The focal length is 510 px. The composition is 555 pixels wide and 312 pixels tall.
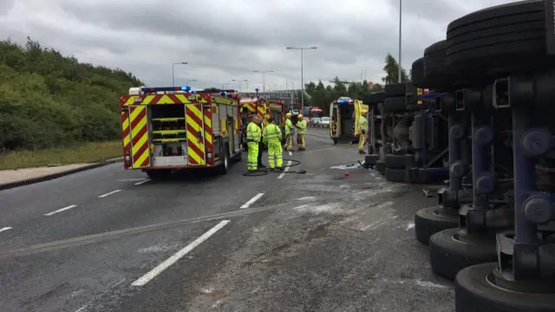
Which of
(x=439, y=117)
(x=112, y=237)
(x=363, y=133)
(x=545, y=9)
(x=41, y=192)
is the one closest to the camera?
(x=545, y=9)

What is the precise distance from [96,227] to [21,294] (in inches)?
116

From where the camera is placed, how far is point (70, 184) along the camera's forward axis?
1366cm

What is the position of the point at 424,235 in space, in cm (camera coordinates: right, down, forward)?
(172, 93, 595)

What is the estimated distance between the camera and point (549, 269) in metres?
3.19

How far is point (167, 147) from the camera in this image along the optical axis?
13109 mm

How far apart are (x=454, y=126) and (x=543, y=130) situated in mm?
2371

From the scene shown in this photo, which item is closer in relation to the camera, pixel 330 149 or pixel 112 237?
pixel 112 237

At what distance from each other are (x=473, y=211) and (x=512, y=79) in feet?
6.01

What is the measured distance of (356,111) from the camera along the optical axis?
25.4m

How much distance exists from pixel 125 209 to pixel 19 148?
17.6m

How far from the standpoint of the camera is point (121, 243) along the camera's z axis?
6.62 meters

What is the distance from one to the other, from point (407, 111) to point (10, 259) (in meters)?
8.29

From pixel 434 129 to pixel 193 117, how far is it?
236 inches

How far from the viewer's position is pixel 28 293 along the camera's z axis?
4793mm

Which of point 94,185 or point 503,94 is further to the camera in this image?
point 94,185

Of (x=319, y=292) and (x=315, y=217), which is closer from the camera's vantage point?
(x=319, y=292)

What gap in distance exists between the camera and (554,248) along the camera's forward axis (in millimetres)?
3199

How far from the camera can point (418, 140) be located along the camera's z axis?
32.1 feet

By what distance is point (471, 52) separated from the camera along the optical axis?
3.13m

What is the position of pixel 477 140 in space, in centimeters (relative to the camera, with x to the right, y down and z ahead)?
(172, -13, 439)

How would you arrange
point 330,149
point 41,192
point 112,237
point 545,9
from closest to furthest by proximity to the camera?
point 545,9 → point 112,237 → point 41,192 → point 330,149

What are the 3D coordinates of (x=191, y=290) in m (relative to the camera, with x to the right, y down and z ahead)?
(-0.79, 1.23, 4.66)
